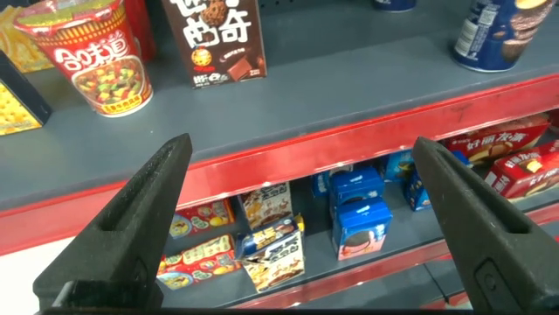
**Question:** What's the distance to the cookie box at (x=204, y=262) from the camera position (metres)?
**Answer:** 0.536m.

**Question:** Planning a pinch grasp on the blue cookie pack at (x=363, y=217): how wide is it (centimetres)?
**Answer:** 11.5cm.

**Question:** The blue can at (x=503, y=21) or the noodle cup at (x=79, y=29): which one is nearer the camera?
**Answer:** The noodle cup.

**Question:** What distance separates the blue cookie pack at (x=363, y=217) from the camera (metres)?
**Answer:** 0.530m.

